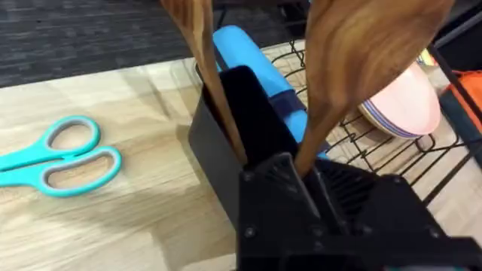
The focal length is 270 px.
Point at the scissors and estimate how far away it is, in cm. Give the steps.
Location: (19, 174)
Opposite edges: (40, 138), (75, 195)
Apparent span = sqrt((75 - 40)**2 + (195 - 138)**2) = 67 px
Real span ~ 6.3 cm
Distance = focal length * real span / apparent span = 270 * 6.3 / 67 = 25.4 cm
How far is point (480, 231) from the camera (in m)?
0.475
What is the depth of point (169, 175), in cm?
29.7
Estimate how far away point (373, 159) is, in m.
0.436
